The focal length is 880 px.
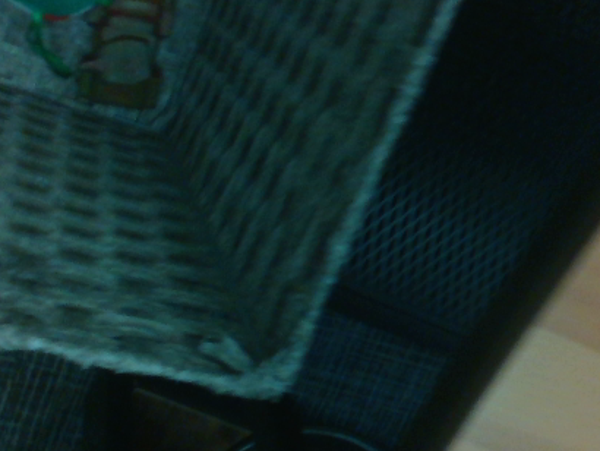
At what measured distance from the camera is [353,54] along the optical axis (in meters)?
0.37

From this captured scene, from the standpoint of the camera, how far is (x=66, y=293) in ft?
1.20

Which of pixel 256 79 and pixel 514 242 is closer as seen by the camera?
pixel 256 79

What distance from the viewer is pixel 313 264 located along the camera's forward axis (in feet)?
1.17

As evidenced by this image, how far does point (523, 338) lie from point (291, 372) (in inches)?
4.66

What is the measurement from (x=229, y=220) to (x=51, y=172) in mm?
99

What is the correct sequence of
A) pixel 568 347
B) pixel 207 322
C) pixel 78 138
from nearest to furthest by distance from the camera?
pixel 568 347
pixel 207 322
pixel 78 138

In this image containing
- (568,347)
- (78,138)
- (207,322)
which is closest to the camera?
(568,347)

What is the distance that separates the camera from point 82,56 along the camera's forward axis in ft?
1.89

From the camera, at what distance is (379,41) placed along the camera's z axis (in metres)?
0.35

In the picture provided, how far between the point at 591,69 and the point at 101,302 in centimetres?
41.1

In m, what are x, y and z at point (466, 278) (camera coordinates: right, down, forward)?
(0.124, 0.040, 0.660)

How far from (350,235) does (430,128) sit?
28.9 centimetres

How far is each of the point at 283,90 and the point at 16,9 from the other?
0.729 feet

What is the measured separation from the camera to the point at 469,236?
0.65 m

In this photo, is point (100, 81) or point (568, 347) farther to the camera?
point (100, 81)

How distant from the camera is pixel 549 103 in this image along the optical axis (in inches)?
24.72

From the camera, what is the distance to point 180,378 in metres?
0.35

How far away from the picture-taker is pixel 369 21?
1.194 ft

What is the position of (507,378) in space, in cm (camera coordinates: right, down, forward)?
(6.4, 4.7, 27.3)

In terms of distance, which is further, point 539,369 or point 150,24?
point 150,24

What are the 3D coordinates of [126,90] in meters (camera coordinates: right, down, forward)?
(-0.115, -0.090, 0.589)

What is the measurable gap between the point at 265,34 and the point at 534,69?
23.1 cm
